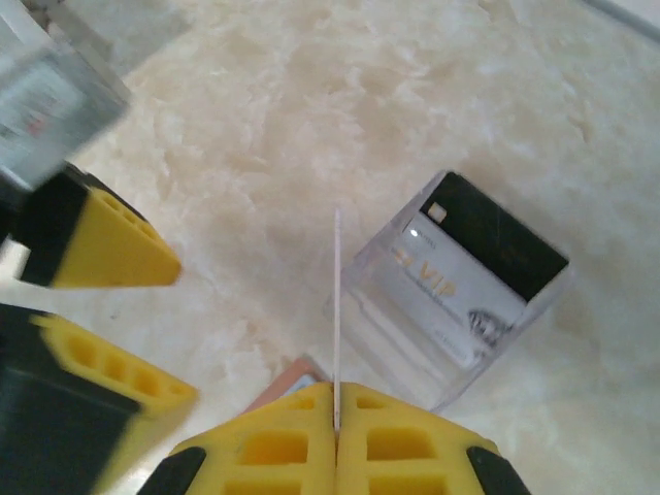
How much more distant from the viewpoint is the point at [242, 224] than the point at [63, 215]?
14.1 cm
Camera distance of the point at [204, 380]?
29.1 cm
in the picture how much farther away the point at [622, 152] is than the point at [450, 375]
5.1 cm
